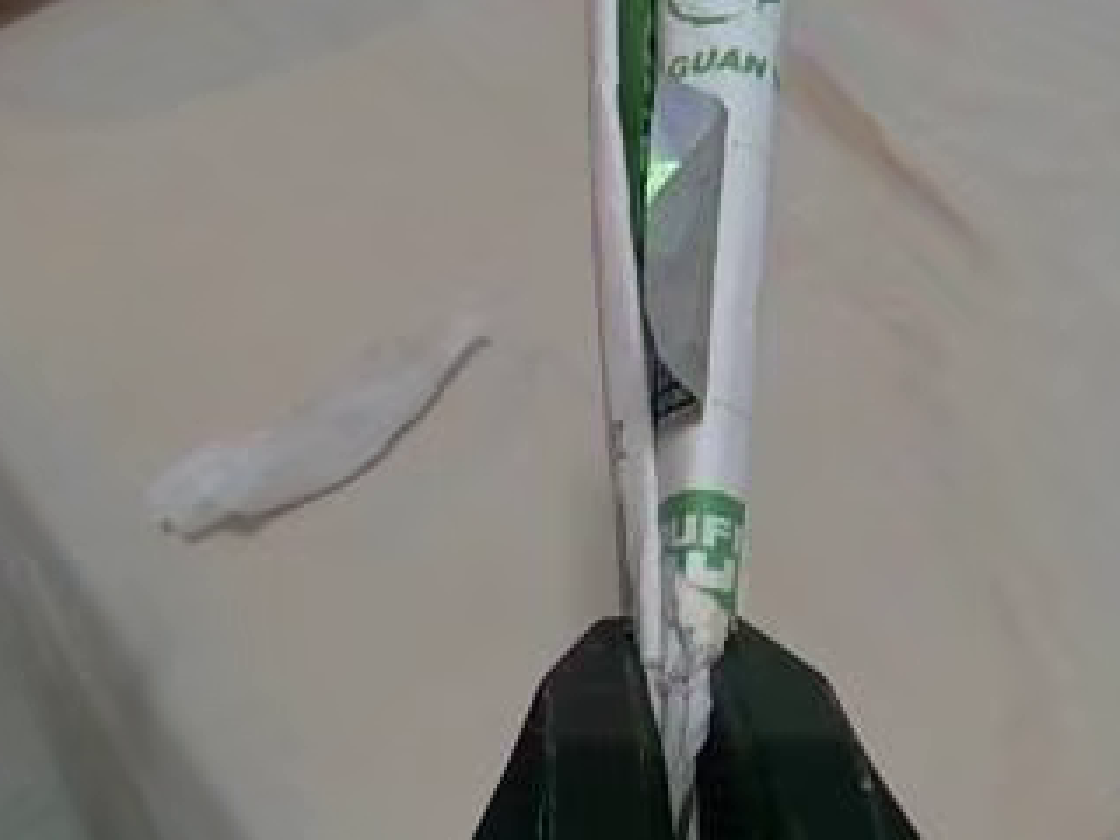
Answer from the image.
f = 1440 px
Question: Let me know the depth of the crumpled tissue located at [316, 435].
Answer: 48.0 centimeters

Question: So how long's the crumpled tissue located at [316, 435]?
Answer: 10.7 centimeters

